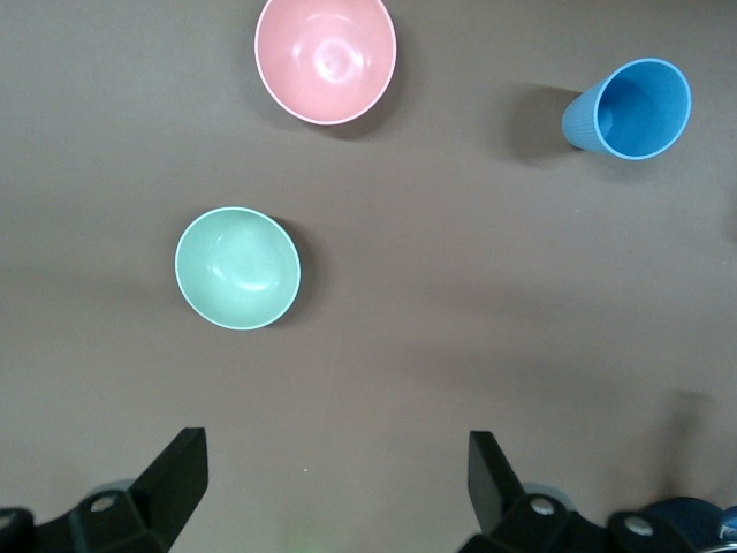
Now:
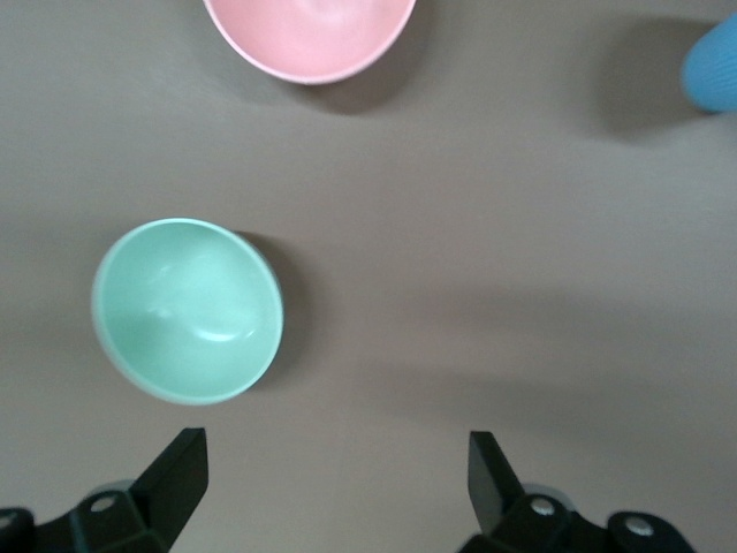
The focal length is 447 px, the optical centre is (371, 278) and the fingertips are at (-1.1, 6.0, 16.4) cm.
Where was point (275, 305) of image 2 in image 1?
[296, 267]
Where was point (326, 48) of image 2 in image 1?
[333, 99]
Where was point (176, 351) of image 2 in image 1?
[223, 295]
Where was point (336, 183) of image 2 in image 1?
[337, 186]
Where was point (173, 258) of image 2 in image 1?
[225, 233]
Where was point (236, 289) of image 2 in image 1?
[266, 256]
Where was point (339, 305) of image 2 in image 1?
[336, 270]
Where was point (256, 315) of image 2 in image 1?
[278, 274]
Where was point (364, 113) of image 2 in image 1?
[356, 139]
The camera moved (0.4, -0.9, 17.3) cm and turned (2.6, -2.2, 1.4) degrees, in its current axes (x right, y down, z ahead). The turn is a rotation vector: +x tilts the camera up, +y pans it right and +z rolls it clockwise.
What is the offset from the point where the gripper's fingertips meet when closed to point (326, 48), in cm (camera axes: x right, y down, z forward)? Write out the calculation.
Match in image 1: (333, 99)
Lens distortion: small
With the camera's turn undone = (333, 99) rotated by (-2.6, 2.2, -1.4) degrees = (347, 123)
Parallax in y = 123 − 48 = 75 px
Pixels from centre = 123 − 278 = -155 px
Depth = (focal length × move down − pixels from centre × move ahead) / parallax = (447 × (-0.9) − (-155) × 17.3) / 75 = (-402.3 − (-2681.5)) / 75 = 2279.2 / 75 = 30.4 cm
Right of the camera = (x − centre x) × depth / focal length = (326 − 371) × 30.4 / 447 = -3.1 cm
Down from the camera = (y − centre y) × depth / focal length = (48 − 278) × 30.4 / 447 = -15.6 cm
Offset = (right, down, depth) − fingertips = (-3.1, -15.6, 30.4) − (-1.1, 6.0, 16.4) = (-2.0, -21.6, 14.0) cm
If I closed now, would that point be between the fingertips? no
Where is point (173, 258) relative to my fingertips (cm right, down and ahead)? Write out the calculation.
Match in image 1: (225, 233)
Lens distortion: small
With the camera's turn undone = (225, 233) rotated by (-2.6, 2.2, -1.4) degrees = (243, 257)
Parallax in x = 243 − 173 = 70 px
Pixels from centre = 243 − 371 = -128 px
Depth = (focal length × move right − pixels from centre × move ahead) / parallax = (447 × 0.4 − (-128) × 17.3) / 70 = (178.8 − (-2214.4)) / 70 = 2393.2 / 70 = 34.2 cm
Right of the camera = (x − centre x) × depth / focal length = (173 − 371) × 34.2 / 447 = -15.1 cm
Down from the camera = (y − centre y) × depth / focal length = (258 − 278) × 34.2 / 447 = -1.5 cm
Offset = (right, down, depth) − fingertips = (-15.1, -1.5, 34.2) − (-1.1, 6.0, 16.4) = (-14.0, -7.5, 17.8) cm
If I closed now, would that point be between the fingertips? no
